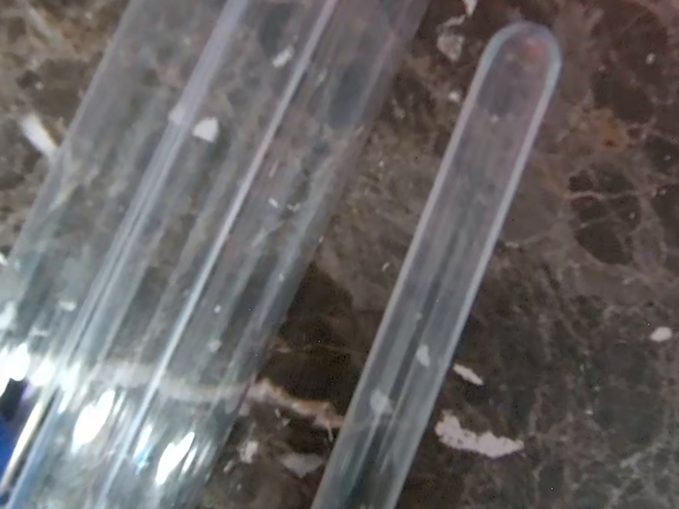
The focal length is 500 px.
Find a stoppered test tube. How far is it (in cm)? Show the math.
Location: (517, 74)
Opposite edges: (371, 348), (444, 376)
Size in the image = sqrt((444 - 371)^2 + (376 - 348)^2) = 78 px
Actual size: about 1.6 cm
Distance from the camera = focal length * actual size / size in the image = 500 * 1.6 / 78 = 10.3 cm
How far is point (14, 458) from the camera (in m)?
0.096
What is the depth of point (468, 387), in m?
0.103
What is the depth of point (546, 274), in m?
0.101
